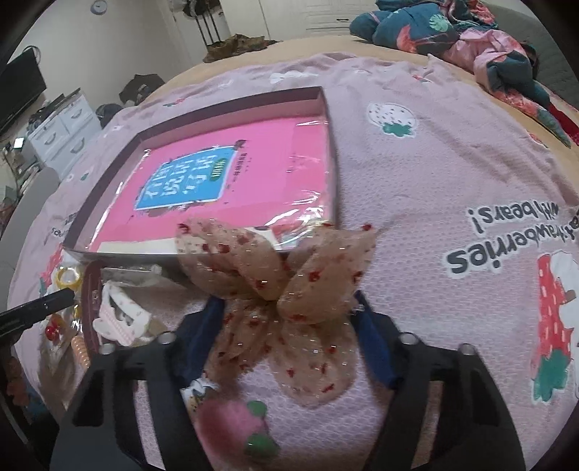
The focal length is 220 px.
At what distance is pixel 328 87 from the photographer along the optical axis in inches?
11.52

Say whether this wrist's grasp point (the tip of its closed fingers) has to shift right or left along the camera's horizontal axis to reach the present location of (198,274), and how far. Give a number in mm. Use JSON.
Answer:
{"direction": "left", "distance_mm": 40}

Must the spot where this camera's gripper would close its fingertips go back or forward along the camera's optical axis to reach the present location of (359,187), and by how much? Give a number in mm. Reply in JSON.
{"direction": "forward", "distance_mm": 37}

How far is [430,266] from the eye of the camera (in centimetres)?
11.7

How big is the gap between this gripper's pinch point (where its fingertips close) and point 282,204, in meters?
0.08

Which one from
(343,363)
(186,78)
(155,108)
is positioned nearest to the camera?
(343,363)

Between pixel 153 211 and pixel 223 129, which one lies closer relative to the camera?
pixel 153 211

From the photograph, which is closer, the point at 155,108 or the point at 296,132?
the point at 296,132

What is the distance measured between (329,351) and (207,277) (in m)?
0.07

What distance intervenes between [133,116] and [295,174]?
0.66 metres

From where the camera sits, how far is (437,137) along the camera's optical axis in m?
0.18

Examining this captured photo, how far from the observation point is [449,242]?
12.2 cm

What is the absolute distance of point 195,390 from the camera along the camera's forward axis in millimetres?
101

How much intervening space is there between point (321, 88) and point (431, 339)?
0.27 meters

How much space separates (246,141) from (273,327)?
0.21m

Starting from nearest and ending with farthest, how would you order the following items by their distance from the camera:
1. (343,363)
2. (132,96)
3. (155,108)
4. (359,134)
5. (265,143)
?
(343,363) → (359,134) → (265,143) → (155,108) → (132,96)

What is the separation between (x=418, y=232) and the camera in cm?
13.2

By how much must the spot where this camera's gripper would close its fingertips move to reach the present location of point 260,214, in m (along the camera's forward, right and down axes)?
(0.043, -0.023, -0.055)

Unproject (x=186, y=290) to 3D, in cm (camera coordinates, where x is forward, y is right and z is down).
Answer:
(14.6, -7.3, 3.8)

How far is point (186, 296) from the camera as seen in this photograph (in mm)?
143

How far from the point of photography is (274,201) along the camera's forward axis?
17.7cm

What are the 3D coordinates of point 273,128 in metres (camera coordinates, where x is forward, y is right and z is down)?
(0.247, -0.017, -0.134)

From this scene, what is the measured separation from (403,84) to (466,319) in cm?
34.9

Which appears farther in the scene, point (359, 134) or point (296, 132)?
point (296, 132)

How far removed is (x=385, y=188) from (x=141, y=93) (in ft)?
7.61

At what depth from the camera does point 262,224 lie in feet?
0.55

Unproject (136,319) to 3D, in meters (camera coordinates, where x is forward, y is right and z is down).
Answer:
(0.113, -0.098, 0.053)
